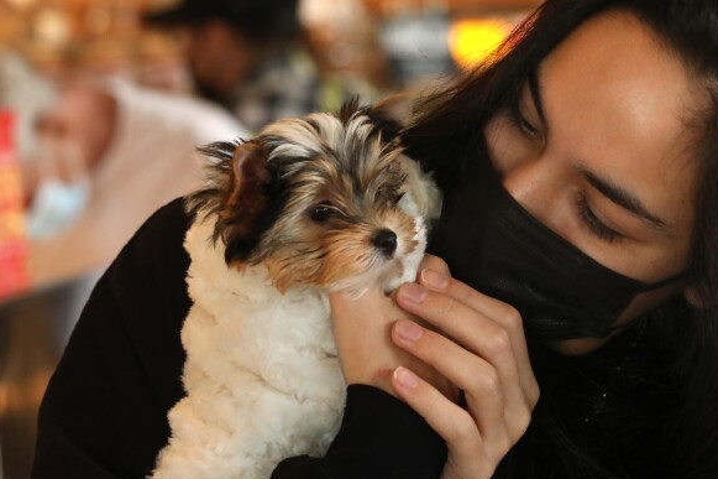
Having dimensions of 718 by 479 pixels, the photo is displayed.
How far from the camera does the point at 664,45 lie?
4.28 ft

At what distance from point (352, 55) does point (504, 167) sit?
6817 mm

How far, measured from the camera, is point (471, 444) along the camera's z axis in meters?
1.18

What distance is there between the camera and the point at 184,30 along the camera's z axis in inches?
172

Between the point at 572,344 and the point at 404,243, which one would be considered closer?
the point at 404,243

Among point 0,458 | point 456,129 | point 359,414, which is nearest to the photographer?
point 359,414

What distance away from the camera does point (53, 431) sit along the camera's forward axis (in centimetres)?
127

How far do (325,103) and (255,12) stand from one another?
0.68 m

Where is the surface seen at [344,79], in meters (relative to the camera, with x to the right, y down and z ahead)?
(-0.09, -1.03, 7.16)

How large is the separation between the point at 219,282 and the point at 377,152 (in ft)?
0.80

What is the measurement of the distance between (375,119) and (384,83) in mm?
7751

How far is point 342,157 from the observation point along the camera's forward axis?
4.37 feet

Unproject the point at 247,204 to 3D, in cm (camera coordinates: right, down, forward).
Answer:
(-13, -4, 129)

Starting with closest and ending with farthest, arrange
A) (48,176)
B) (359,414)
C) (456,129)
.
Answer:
(359,414)
(456,129)
(48,176)

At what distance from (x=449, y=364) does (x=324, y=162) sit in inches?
11.5

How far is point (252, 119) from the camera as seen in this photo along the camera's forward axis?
431cm

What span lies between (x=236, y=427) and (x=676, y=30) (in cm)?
69

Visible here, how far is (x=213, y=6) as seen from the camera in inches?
161

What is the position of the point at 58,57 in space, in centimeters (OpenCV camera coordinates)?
(-126, -76, 471)

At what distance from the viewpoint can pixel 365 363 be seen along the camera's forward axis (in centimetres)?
122

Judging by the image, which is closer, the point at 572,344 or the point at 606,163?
the point at 606,163

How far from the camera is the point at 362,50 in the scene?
8.75 meters

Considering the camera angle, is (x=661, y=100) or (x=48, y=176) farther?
(x=48, y=176)
